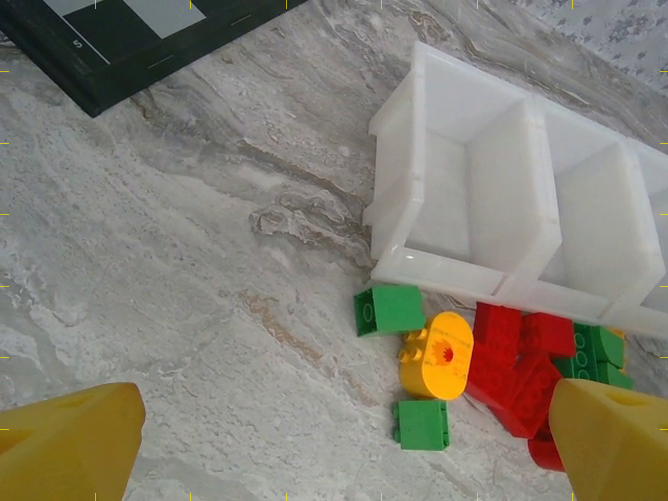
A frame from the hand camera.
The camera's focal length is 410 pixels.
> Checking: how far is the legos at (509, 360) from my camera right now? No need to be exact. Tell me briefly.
I'd estimate 327 mm.
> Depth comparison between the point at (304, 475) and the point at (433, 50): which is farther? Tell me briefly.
The point at (433, 50), I'd say.
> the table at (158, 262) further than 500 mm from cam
no
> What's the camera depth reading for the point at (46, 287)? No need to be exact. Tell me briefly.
Estimated at 234 mm.
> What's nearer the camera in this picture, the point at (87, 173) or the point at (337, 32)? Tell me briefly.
The point at (87, 173).
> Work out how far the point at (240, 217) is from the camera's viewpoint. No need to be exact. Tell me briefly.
It's roughly 295 mm from the lens.
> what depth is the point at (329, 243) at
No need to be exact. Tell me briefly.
I'd say 318 mm.
